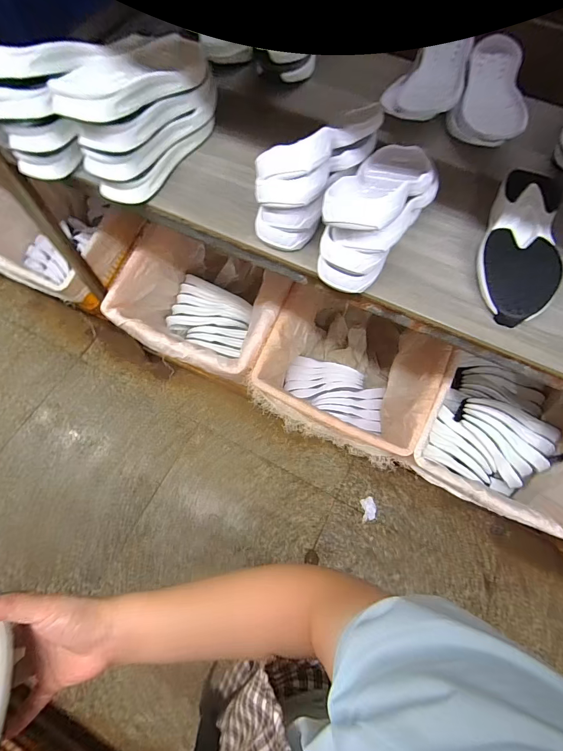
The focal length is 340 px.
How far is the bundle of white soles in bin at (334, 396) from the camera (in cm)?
119.5
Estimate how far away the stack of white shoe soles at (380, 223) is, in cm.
49.7
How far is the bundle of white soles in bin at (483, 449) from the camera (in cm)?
106.4
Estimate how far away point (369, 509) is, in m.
1.286
